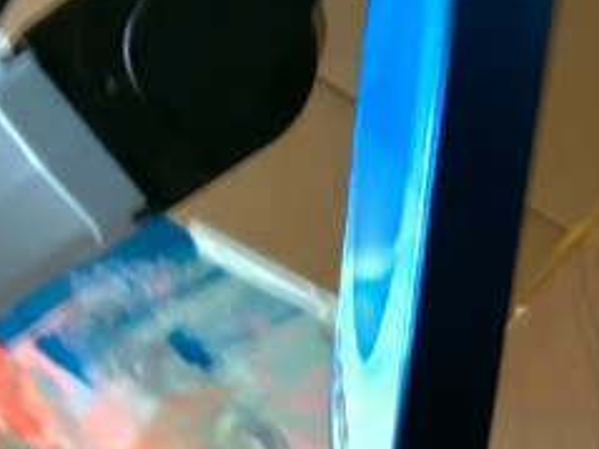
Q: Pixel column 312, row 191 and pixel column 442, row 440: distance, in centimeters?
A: Roughly 76 cm in a straight line.
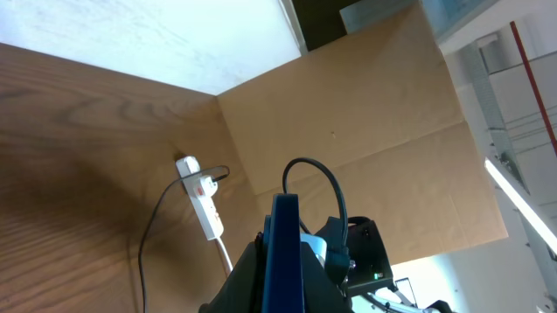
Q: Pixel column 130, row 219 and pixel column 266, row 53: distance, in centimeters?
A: Roughly 58 cm in a straight line.
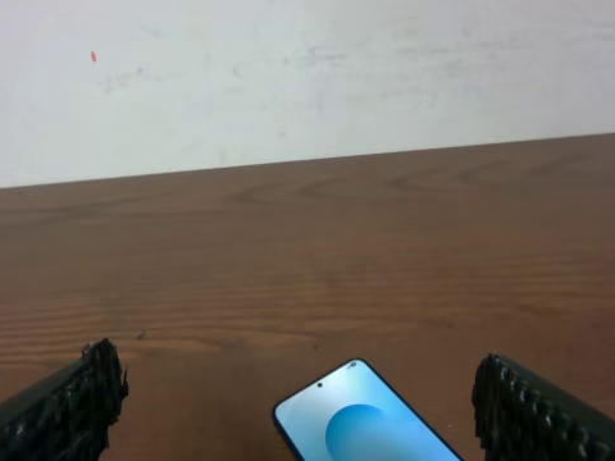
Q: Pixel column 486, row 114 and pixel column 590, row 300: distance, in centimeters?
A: Roughly 36 cm in a straight line.
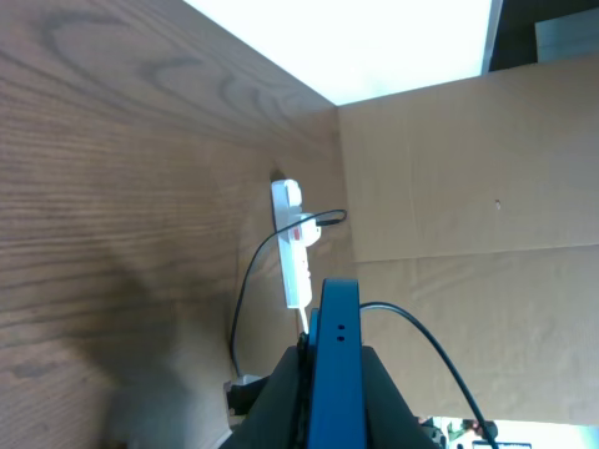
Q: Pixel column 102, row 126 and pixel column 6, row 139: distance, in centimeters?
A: Roughly 8 cm in a straight line.
